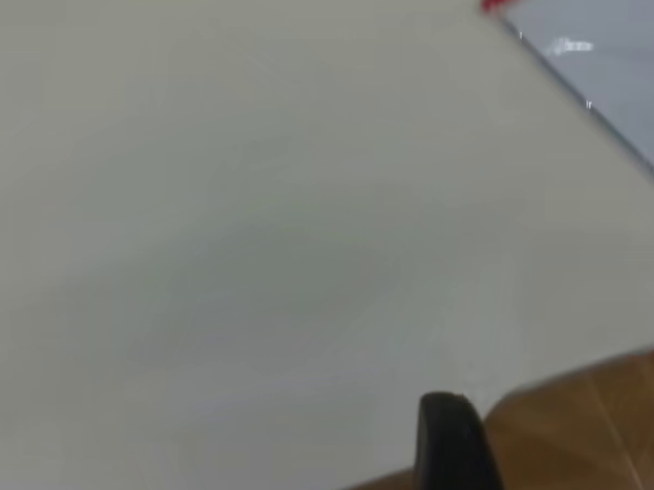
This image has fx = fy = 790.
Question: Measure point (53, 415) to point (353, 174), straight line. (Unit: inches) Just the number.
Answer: 9.6

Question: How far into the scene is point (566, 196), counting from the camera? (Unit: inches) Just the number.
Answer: 20.6

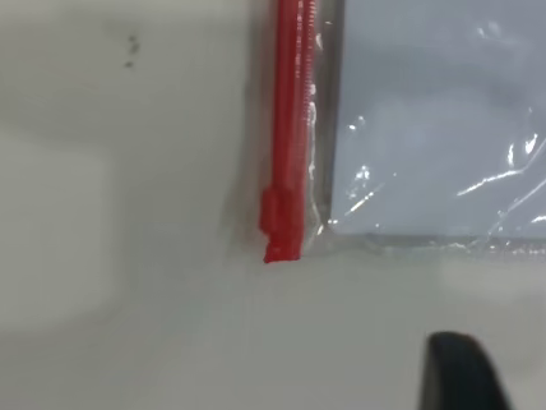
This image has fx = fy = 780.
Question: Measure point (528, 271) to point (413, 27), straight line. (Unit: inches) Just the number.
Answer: 3.1

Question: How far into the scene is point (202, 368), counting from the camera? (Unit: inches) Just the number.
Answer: 8.5

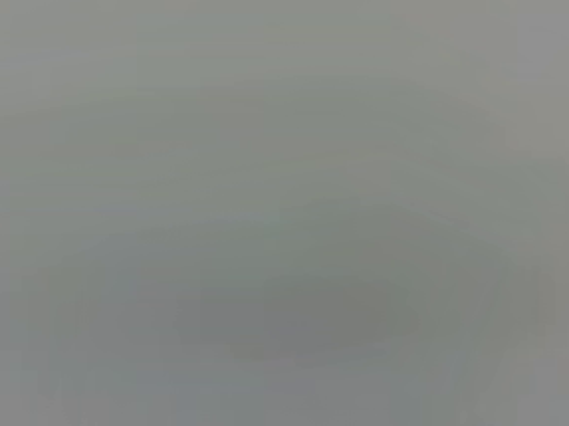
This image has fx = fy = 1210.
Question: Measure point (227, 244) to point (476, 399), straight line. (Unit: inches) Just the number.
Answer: 4.7

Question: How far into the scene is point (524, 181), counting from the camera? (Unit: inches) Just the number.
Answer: 20.6

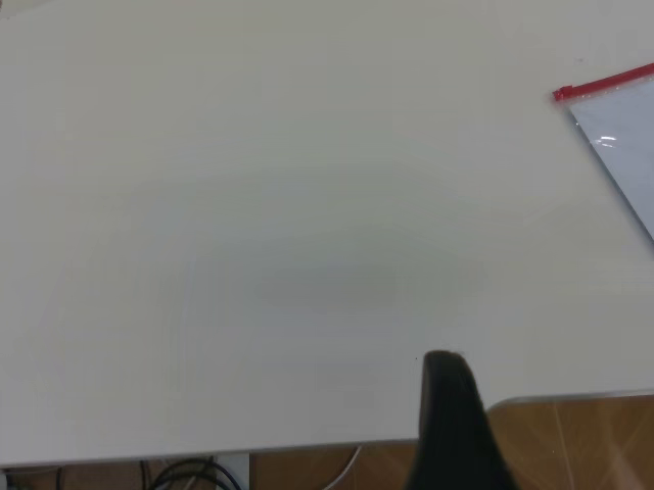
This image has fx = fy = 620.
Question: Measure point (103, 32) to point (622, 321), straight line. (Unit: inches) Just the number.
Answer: 20.9

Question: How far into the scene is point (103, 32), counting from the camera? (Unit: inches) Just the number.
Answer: 24.0

